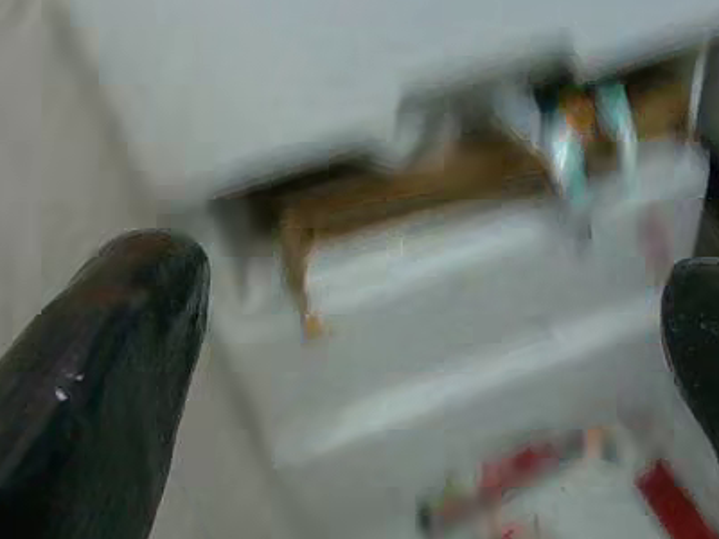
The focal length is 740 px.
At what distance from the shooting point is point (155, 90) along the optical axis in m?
0.369

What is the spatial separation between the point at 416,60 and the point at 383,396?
0.316 meters

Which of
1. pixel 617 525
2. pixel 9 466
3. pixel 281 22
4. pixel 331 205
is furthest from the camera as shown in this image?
pixel 617 525

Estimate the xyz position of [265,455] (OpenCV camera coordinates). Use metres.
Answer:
(-0.079, 0.155, 0.623)

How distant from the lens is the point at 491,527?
0.837 meters

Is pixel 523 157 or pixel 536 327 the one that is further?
pixel 536 327

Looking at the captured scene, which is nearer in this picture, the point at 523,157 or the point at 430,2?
the point at 430,2

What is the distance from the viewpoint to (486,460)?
75.6 cm

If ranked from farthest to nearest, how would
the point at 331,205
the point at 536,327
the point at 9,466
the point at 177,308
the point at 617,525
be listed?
the point at 617,525
the point at 536,327
the point at 331,205
the point at 177,308
the point at 9,466

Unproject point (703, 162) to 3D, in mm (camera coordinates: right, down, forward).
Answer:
(270, -84, 558)

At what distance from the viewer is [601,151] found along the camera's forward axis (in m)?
0.510

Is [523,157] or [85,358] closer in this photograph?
[85,358]

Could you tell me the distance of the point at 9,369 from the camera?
6.7cm

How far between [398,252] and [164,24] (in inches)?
9.71

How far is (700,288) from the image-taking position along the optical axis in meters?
0.093

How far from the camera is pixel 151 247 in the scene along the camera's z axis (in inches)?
3.58

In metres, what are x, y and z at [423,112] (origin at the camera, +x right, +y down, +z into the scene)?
(0.038, -0.094, 0.432)

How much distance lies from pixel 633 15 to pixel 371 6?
167mm

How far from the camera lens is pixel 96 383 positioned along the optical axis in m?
0.067

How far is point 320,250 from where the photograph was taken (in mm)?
517

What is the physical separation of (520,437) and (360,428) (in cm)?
19.9

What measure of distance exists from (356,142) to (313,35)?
0.248 feet

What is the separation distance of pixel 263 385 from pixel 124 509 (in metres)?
0.495
